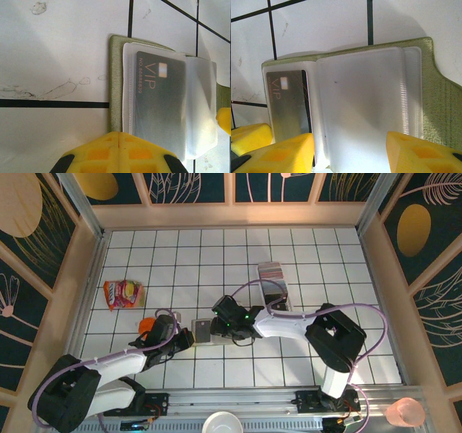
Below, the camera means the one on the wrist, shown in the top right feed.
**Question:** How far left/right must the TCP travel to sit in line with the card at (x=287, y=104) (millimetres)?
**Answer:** Left by 57mm

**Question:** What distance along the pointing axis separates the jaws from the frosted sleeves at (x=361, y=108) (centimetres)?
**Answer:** 1.6cm

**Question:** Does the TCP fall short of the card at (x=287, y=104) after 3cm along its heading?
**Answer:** Yep

